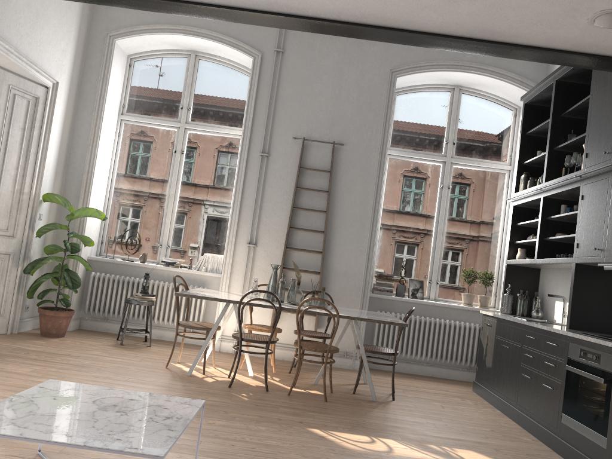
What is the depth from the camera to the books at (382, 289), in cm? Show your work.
Edges: (372, 288), (393, 289)
Actual span across the line of sight ≈ 27.4 cm
Span in the image = √((393 - 372)² + (289 - 288)²) = 21 px
Focal length ≈ 530 px
Depth = focal length · actual span / span in the image = 530 · 27.4 / 21 = 691.5 cm
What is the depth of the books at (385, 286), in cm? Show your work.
Edges: (373, 286), (393, 286)
Actual span across the line of sight ≈ 26.0 cm
Span in the image = 393 - 373 = 20 px
Depth = focal length · actual span / span in the image = 530 · 26.0 / 20 = 689.0 cm
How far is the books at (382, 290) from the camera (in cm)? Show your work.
Edges: (372, 289), (393, 290)
Actual span across the line of sight ≈ 27.4 cm
Span in the image = √((393 - 372)² + (290 - 289)²) = 21 px
Depth = focal length · actual span / span in the image = 530 · 27.4 / 21 = 691.5 cm
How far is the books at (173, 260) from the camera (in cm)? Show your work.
Edges: (161, 259), (185, 260)
Actual span across the line of sight ≈ 31.9 cm
Span in the image = √((185 - 161)² + (260 - 259)²) = 24 px
Depth = focal length · actual span / span in the image = 530 · 31.9 / 24 = 704.5 cm
